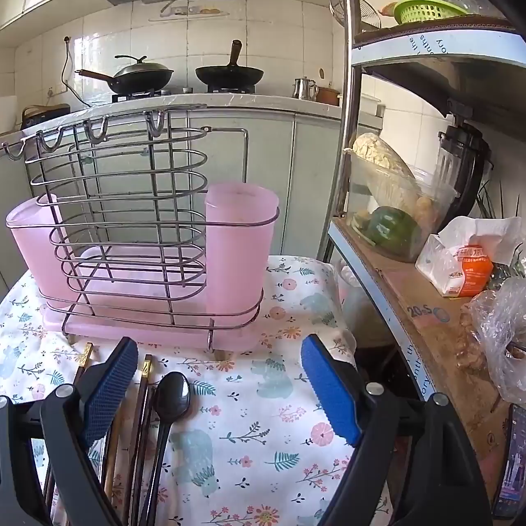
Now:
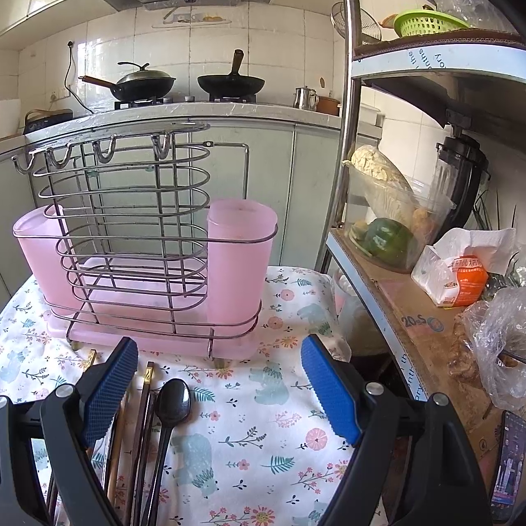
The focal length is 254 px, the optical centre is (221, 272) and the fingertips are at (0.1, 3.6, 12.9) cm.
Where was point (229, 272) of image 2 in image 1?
[228, 258]
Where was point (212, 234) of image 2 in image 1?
[210, 217]
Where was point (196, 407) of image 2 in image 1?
[196, 401]
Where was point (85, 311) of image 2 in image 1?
[81, 303]
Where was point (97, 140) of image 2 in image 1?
[88, 121]
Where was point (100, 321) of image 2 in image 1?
[97, 313]
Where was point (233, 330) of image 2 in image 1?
[233, 320]
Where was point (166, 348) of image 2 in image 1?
[164, 340]
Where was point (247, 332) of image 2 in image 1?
[249, 322]
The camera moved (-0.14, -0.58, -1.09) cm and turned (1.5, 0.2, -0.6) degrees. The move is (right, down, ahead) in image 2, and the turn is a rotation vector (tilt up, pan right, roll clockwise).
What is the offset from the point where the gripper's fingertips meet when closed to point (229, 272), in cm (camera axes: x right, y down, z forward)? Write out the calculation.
In image 1: (228, 258)
Lens distortion: small
With the camera's turn undone = (228, 258) rotated by (-1.5, -0.2, 0.6) degrees = (227, 265)
Disparity in y = 265 − 272 = -7 px, too small to triangulate
Depth by eye ≈ 20.9 cm
Right of the camera = (x − centre x) × depth / focal length = (229 − 221) × 20.9 / 254 = 0.7 cm
Down from the camera = (y − centre y) × depth / focal length = (272 − 272) × 20.9 / 254 = 0.0 cm
From the fingertips = (right, down, depth) − fingertips = (0.7, 0.0, 20.9) − (0.1, 3.6, 12.9) = (0.6, -3.6, 8.0) cm
Would closing now pinch that exact spot? no
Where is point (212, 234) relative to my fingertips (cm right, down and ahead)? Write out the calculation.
In image 1: (210, 217)
Lens distortion: small
With the camera's turn undone = (210, 217) rotated by (-1.5, -0.2, 0.6) degrees = (210, 224)
Disparity in y = 224 − 234 = -10 px
Pixels from centre = 224 − 272 = -48 px
Depth = (focal length × move down − pixels from centre × move ahead) / disparity = (254 × (-0.58) − (-48) × (-1.09)) / (-10) = (-147.32 − 52.32) / (-10) = -199.64 / (-10) = 20.0 cm
Right of the camera = (x − centre x) × depth / focal length = (212 − 221) × 20.0 / 254 = -0.7 cm
Down from the camera = (y − centre y) × depth / focal length = (234 − 272) × 20.0 / 254 = -3.0 cm
From the fingertips = (right, down, depth) − fingertips = (-0.7, -3.0, 20.0) − (0.1, 3.6, 12.9) = (-0.8, -6.6, 7.1) cm
Would closing now pinch that exact spot? no
